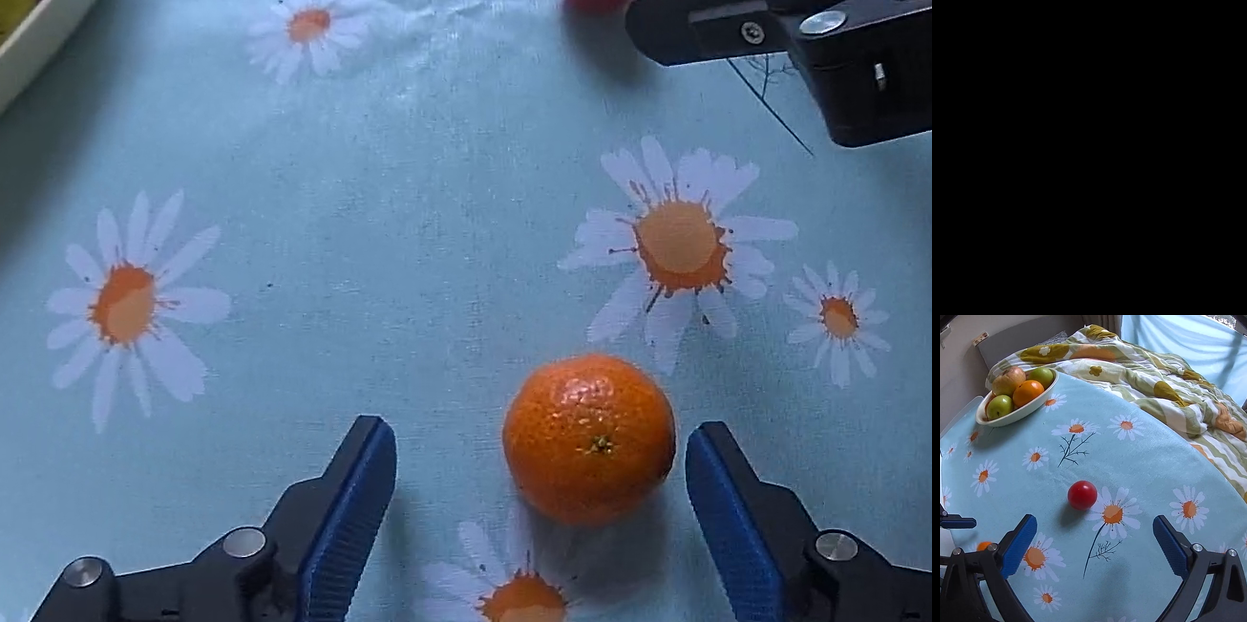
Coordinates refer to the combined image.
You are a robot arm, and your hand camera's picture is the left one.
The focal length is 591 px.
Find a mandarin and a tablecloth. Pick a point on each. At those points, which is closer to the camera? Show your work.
Mandarin: at (588, 438), depth ≈ 10.6 cm
Tablecloth: at (376, 230), depth ≈ 14.6 cm
Comparison: 10.6 < 14.6
Answer: mandarin
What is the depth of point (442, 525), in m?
0.125
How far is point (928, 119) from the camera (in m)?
0.077
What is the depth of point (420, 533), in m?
0.124
